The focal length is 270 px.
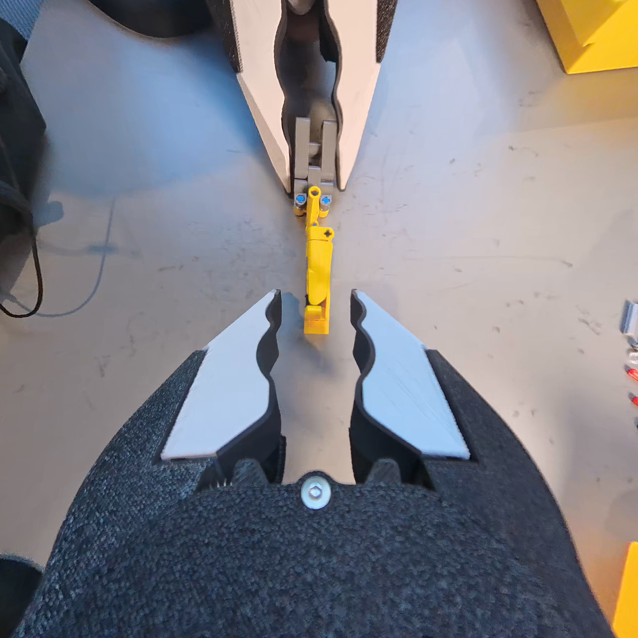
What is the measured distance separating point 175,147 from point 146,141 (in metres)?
0.020

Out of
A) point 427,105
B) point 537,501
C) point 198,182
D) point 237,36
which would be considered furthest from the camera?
point 427,105

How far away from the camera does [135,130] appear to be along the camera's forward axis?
0.187 meters

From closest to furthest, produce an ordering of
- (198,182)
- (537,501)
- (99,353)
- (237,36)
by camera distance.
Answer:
(537,501), (237,36), (99,353), (198,182)

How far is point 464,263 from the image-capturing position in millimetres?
187

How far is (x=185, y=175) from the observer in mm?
184

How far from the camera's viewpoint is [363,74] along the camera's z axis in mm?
143

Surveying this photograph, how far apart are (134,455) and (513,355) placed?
0.680ft

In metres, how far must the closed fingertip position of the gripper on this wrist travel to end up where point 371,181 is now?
0.102

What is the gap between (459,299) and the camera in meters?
0.182

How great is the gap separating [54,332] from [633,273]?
0.390 metres

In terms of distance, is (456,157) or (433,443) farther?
(456,157)

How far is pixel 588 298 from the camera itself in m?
0.189

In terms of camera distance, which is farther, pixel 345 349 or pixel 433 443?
pixel 345 349

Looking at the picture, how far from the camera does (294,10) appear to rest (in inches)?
6.26

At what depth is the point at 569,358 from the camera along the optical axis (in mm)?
180

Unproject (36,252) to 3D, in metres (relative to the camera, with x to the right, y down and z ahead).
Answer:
(-0.176, -0.041, 0.167)

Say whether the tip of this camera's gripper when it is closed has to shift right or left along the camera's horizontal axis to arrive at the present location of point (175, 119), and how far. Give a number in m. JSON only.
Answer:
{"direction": "left", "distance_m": 0.102}

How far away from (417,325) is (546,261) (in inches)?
4.31

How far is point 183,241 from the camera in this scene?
176mm

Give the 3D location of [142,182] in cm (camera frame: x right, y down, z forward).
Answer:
(-11.9, -9.2, 18.0)

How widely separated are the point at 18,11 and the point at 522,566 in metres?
0.529

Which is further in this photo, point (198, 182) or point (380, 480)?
point (198, 182)

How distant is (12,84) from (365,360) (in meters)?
0.256

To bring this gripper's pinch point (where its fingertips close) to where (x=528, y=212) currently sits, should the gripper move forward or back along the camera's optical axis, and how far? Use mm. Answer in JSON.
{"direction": "forward", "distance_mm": 46}

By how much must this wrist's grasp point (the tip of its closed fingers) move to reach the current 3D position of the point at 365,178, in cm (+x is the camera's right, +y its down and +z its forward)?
(3.4, -8.7, 4.1)

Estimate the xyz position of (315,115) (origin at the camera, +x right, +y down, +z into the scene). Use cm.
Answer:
(-0.3, -15.2, 20.0)
